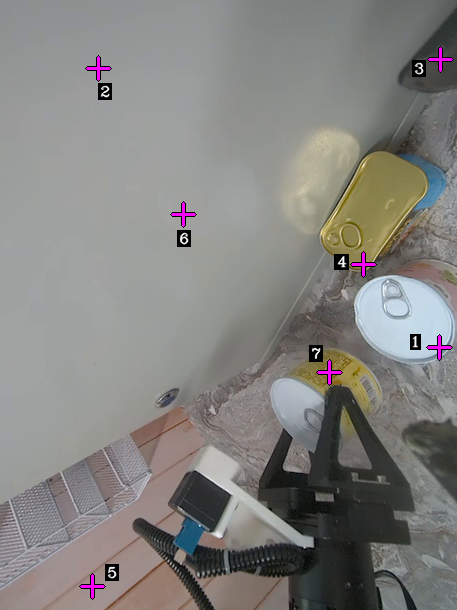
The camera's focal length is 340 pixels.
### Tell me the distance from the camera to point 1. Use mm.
264

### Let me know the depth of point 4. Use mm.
298

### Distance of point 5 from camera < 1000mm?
Yes.

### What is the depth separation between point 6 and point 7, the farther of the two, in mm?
122

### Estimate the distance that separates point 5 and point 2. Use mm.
739

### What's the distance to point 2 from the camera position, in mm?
109

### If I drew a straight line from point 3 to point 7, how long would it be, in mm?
266

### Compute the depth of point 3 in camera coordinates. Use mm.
73

